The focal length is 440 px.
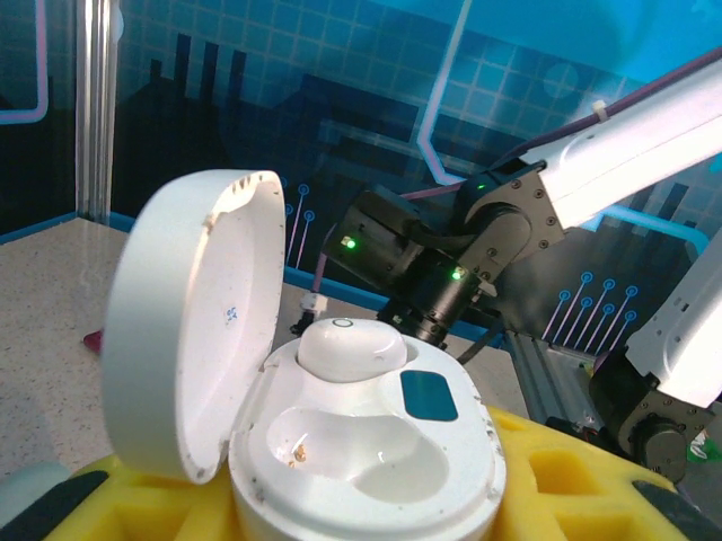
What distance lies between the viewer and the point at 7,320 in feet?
1.452

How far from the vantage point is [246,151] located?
2.249 feet

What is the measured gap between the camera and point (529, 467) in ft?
0.209

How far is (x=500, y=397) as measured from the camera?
0.548m

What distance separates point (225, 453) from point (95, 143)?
0.779m

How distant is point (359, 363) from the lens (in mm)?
77

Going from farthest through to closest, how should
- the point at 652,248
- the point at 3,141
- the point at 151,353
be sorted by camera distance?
the point at 652,248 → the point at 3,141 → the point at 151,353

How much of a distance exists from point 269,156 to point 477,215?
0.456 metres

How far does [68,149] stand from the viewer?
0.673 m

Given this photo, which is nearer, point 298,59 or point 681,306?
point 681,306

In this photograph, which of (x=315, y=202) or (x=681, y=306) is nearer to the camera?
(x=681, y=306)

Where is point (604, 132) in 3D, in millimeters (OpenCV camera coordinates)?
(165, -93, 295)

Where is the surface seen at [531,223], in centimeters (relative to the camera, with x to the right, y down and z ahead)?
(12.0, -3.2, 30.9)

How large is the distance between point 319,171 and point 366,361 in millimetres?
628

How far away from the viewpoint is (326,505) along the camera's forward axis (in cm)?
5.0

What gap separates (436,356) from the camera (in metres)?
0.085

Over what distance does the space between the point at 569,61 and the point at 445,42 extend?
16.6cm

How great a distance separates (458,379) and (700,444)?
2.078ft

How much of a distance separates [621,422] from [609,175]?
0.709 ft

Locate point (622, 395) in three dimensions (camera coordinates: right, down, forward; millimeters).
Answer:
(230, 110, 383)

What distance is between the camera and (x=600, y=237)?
65.0 cm

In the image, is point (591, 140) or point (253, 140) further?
point (253, 140)

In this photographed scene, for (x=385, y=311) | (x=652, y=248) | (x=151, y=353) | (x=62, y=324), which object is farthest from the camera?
(x=652, y=248)
